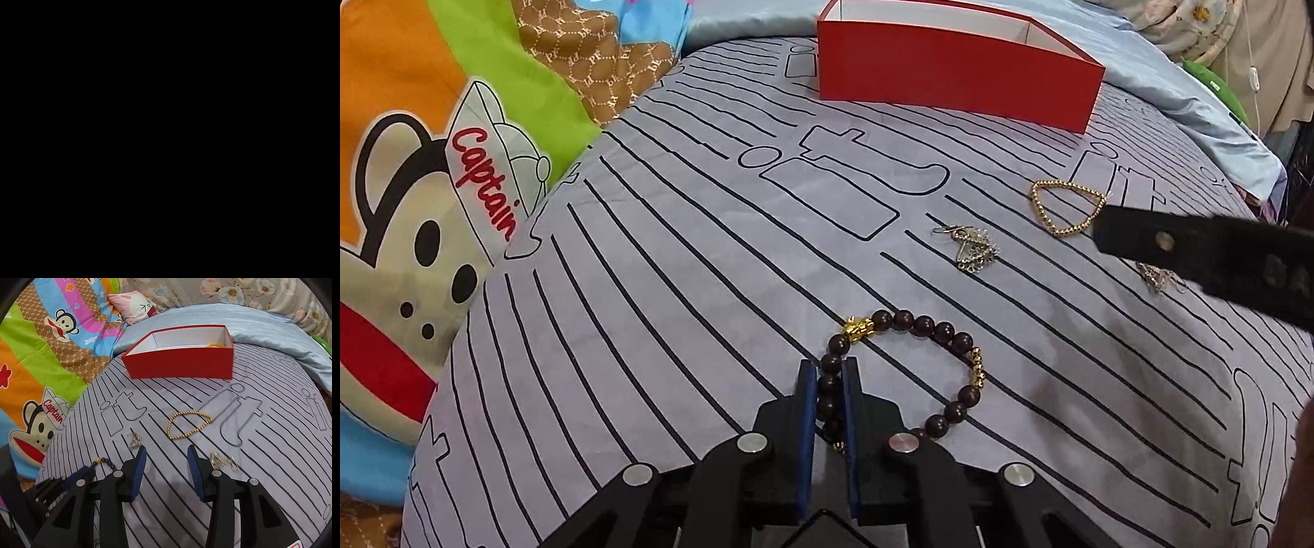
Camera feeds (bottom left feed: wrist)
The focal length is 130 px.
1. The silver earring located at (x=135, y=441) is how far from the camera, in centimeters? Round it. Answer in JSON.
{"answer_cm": 18}
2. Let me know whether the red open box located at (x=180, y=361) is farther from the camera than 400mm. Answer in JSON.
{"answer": false}
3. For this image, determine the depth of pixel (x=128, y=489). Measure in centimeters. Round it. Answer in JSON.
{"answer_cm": 7}
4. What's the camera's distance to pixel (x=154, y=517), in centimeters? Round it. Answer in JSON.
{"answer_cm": 11}
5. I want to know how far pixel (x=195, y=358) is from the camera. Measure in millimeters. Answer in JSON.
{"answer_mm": 202}
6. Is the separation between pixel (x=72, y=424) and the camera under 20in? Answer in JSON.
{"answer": true}
